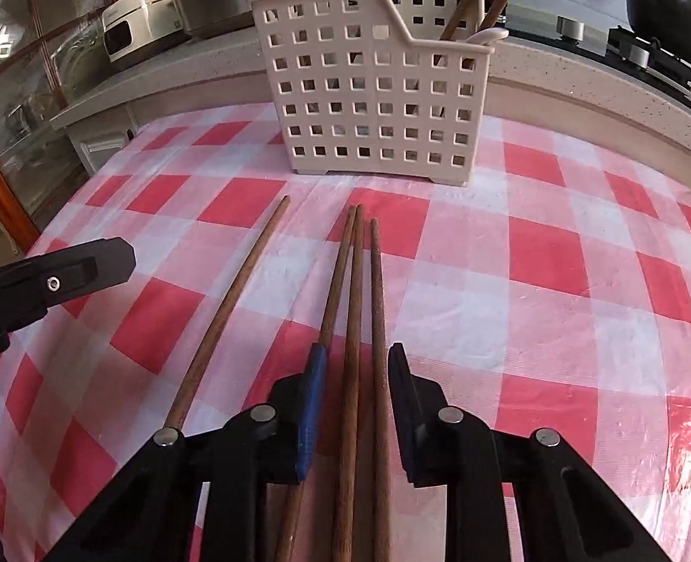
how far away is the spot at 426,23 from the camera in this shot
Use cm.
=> Approximately 18.2 cm.
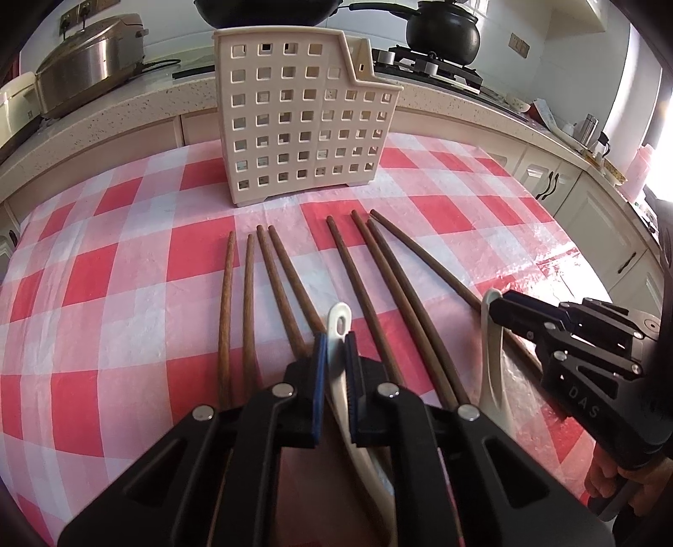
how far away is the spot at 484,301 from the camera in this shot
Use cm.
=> Approximately 15.9 cm.
